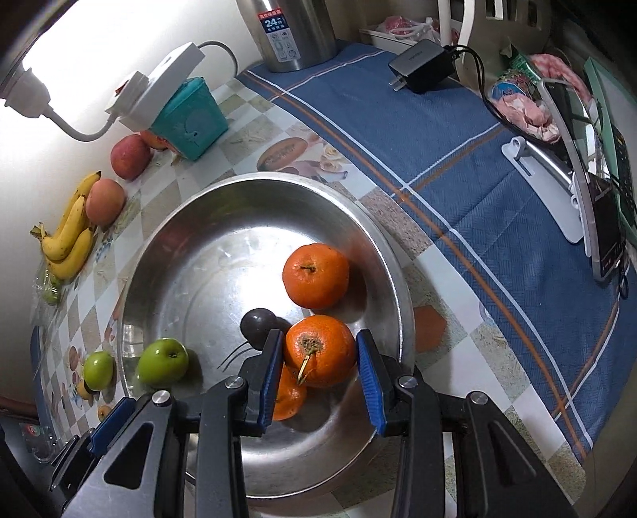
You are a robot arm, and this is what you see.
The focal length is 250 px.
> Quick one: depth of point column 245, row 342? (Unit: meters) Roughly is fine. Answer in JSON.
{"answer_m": 0.16}
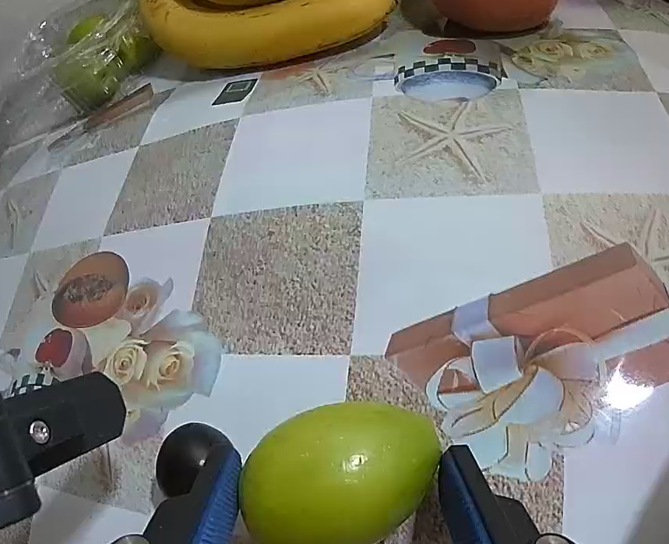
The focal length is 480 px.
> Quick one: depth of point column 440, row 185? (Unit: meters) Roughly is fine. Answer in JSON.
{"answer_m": 0.18}
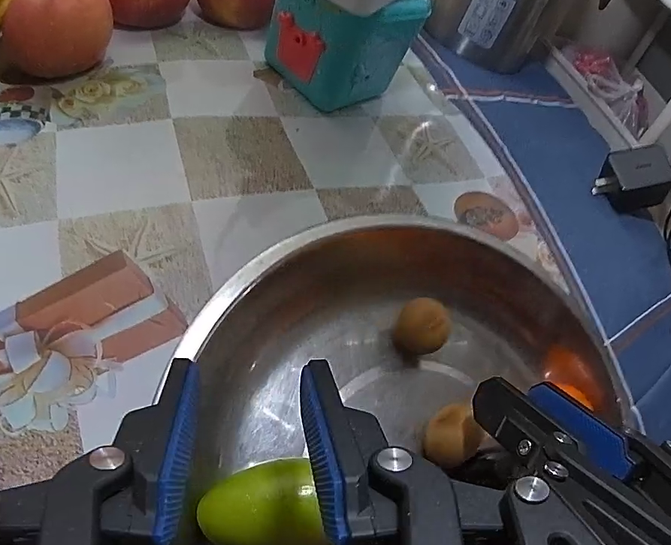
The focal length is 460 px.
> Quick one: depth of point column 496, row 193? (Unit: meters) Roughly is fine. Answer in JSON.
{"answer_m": 0.30}
